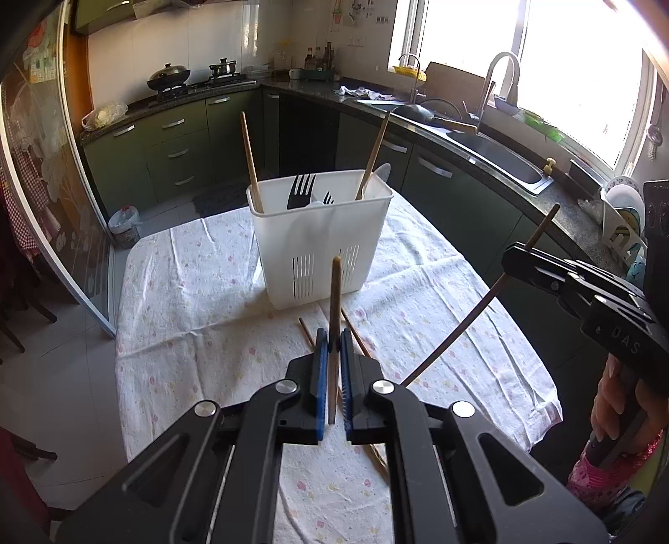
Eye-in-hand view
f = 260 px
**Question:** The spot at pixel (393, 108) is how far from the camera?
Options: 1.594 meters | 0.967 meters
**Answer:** 0.967 meters

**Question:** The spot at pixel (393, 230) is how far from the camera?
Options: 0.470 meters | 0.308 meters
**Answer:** 0.470 meters

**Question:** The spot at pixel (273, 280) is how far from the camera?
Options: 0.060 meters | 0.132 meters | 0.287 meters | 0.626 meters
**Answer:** 0.287 meters

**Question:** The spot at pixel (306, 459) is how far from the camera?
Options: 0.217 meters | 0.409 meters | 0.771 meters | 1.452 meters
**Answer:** 0.217 meters

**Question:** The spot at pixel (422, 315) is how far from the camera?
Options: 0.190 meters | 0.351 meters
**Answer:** 0.351 meters

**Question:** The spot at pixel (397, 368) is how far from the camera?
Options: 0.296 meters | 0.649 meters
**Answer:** 0.296 meters

